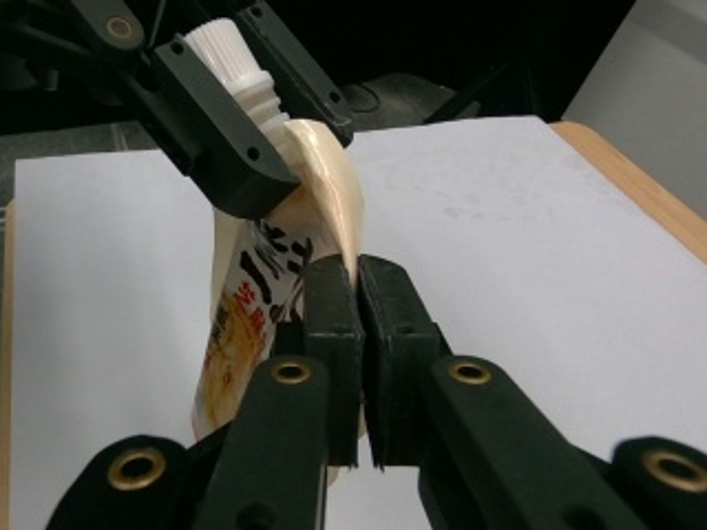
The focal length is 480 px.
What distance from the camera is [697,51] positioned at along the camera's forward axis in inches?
48.46

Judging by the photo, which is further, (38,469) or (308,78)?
(38,469)

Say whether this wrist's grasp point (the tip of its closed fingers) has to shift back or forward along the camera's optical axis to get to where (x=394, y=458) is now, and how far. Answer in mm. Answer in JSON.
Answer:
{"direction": "back", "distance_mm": 35}

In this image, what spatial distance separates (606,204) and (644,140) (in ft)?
3.768

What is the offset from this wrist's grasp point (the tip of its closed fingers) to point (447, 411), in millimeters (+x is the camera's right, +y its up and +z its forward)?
(14, -12, -51)

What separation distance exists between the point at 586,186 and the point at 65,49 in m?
0.459

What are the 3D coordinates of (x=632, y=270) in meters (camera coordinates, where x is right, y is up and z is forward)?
(0.216, -0.004, 0.393)

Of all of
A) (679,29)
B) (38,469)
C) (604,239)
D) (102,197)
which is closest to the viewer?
(38,469)

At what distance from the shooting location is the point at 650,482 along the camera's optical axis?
0.052 metres

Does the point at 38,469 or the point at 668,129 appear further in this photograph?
the point at 668,129

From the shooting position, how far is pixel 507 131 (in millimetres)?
505

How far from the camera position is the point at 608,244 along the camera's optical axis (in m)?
0.410

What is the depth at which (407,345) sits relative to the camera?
73 mm

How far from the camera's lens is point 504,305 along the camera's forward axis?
13.50 inches

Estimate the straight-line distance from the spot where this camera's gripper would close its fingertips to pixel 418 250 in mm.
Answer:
257

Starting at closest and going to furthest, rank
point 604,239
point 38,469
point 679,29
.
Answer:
point 38,469
point 604,239
point 679,29

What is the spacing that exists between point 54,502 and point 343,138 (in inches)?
8.34

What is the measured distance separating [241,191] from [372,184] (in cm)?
30.9

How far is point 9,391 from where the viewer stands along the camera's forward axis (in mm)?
237

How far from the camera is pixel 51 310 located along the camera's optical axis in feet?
0.889

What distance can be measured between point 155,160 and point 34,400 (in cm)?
21.2

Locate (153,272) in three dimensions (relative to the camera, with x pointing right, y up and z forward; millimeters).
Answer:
(-131, -5, 304)

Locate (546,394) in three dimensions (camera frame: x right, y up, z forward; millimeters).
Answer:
(115, -78, 300)

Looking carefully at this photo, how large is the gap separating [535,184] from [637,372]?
189 millimetres

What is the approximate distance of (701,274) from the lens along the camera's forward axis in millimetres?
404

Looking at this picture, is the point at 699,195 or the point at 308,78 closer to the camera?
the point at 308,78

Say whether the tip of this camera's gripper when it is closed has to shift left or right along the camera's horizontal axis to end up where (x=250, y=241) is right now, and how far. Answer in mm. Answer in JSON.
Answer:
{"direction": "left", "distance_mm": 25}
